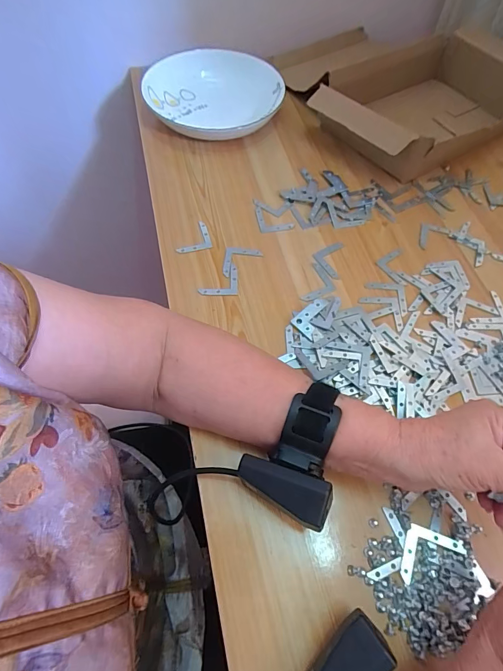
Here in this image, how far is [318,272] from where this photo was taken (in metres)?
0.417

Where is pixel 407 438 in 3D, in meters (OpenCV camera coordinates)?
(0.104, 0.069, 0.235)

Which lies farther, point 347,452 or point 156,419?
point 156,419

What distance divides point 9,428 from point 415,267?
41.7 centimetres

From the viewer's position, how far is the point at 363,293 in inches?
15.88

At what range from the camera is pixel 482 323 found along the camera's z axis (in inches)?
15.22

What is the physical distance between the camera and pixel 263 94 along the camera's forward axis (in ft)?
1.973

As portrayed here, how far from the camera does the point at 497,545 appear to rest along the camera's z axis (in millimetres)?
276

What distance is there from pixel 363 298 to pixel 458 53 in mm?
591

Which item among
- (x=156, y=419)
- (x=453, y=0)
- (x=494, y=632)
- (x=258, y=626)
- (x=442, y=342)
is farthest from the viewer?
(x=453, y=0)

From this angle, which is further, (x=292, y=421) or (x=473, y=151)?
(x=473, y=151)

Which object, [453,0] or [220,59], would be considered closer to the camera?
[220,59]

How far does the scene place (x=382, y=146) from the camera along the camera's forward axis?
0.476m

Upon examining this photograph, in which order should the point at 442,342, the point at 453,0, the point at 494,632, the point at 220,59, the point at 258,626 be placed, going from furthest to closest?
the point at 453,0 > the point at 220,59 > the point at 442,342 > the point at 258,626 > the point at 494,632

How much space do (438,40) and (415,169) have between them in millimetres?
336

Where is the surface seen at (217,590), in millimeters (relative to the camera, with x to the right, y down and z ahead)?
(-25, 191, 262)

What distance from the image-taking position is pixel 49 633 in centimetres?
16.1

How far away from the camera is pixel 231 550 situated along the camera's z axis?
0.899ft

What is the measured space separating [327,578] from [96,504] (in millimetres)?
180

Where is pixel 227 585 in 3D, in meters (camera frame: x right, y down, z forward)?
(-0.018, 0.188, 0.263)

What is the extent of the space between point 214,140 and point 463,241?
0.363 m

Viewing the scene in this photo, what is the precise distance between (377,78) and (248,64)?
0.219m

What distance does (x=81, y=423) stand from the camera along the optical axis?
0.694ft
